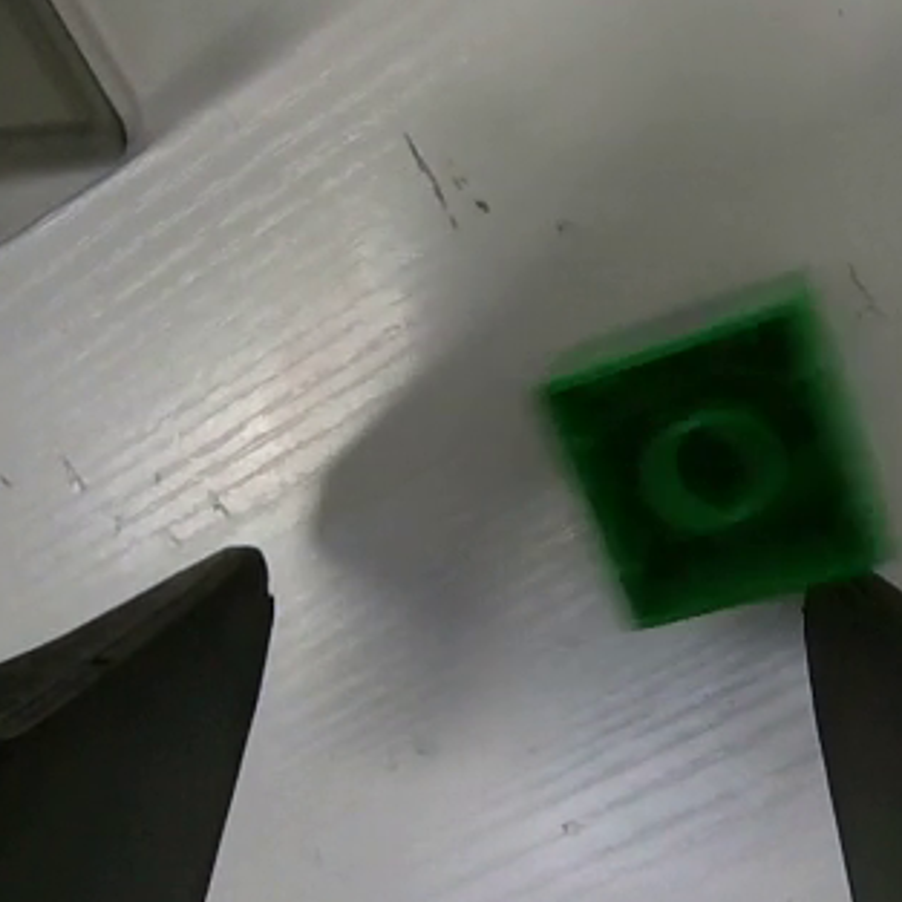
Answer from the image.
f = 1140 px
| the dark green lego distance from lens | 135 mm. |
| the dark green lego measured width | 33 mm. |
